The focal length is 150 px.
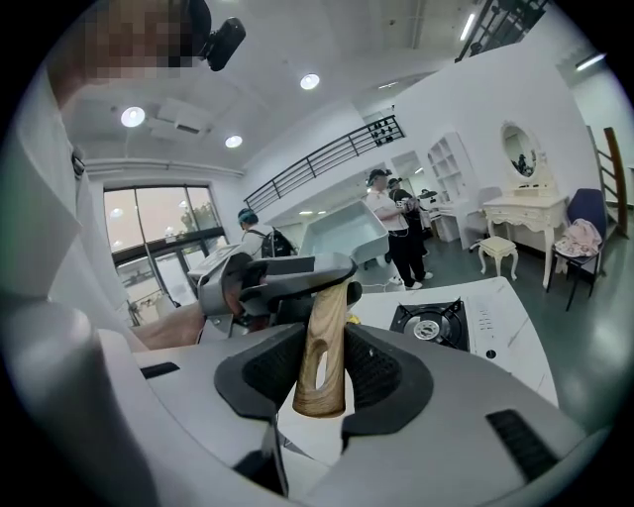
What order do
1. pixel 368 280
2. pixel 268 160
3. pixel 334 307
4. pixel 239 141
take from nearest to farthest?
pixel 334 307
pixel 368 280
pixel 239 141
pixel 268 160

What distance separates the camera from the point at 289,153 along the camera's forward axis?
4.494 meters

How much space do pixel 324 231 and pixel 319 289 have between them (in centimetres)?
27.8

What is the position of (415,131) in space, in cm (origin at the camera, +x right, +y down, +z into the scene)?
(220.4, -289.9, 264.9)

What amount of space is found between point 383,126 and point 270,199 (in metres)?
4.444

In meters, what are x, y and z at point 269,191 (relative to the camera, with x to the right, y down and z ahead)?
(-1.925, -2.206, 5.038)

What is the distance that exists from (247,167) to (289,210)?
2683 millimetres

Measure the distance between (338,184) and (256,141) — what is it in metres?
3.364

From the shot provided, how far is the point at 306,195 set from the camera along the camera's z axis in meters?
4.572

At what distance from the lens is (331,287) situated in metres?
0.127

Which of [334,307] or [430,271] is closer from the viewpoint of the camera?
[334,307]

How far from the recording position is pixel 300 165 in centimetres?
447.2

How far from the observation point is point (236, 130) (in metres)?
3.540

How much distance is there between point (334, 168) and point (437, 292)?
447.9 centimetres

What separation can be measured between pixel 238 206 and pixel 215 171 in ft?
5.116

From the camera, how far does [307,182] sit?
175.73 inches

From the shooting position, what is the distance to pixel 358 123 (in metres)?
3.657

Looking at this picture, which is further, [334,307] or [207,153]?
[207,153]

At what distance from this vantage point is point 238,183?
17.521 feet

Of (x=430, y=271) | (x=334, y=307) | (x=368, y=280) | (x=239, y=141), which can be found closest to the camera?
(x=334, y=307)

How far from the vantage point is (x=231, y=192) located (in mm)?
5005

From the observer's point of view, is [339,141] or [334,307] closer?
[334,307]

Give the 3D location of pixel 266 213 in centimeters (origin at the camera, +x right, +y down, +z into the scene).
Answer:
(-204.9, -142.8, 518.5)
